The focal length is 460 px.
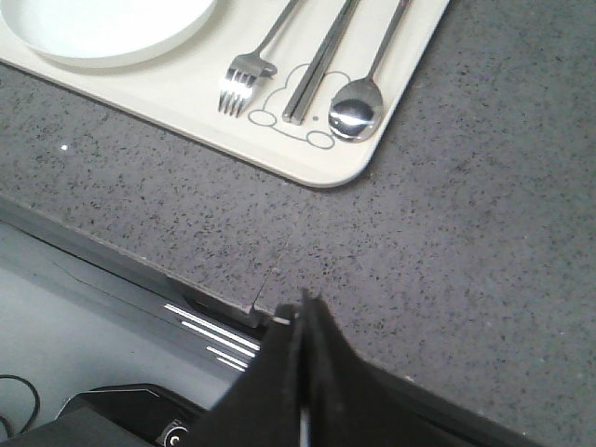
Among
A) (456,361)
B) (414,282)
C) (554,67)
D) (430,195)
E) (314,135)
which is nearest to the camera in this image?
(456,361)

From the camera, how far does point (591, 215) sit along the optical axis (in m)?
0.292

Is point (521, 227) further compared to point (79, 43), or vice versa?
point (79, 43)

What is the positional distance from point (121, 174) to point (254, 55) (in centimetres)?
13.8

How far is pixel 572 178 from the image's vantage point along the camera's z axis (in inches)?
12.00

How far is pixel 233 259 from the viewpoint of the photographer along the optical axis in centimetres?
28.6

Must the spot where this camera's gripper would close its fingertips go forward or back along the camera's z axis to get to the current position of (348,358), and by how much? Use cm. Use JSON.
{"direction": "back", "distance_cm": 3.2}

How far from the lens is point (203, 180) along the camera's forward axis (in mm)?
313

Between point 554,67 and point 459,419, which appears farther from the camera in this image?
point 554,67

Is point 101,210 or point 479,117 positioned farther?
point 479,117

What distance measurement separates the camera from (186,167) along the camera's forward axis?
318 millimetres

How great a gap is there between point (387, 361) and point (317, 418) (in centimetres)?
18.8

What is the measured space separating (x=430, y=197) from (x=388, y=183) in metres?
0.028

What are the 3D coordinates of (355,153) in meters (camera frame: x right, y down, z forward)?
(0.041, -0.041, 0.316)

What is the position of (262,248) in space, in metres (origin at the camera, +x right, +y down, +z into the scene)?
(-0.021, 0.022, 0.289)

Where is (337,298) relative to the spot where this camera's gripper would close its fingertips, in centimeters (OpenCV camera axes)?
(2.2, 1.9, 15.6)

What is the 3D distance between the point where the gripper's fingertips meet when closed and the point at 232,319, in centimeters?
21.2

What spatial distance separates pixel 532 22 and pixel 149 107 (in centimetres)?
31.0

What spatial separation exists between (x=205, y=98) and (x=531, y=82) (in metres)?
0.243

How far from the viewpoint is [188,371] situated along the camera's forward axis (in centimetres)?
101.2

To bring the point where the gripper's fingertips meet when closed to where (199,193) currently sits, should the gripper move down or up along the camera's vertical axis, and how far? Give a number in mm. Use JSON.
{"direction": "up", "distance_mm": 45}

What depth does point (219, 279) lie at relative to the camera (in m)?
0.280

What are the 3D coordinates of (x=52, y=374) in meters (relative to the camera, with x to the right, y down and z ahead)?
(-0.536, 0.358, 1.024)

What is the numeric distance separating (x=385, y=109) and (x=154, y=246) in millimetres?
186

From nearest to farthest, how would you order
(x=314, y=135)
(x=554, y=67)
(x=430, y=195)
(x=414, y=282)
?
1. (x=414, y=282)
2. (x=430, y=195)
3. (x=314, y=135)
4. (x=554, y=67)

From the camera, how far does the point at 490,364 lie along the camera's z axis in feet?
0.829

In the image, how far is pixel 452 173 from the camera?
309 mm
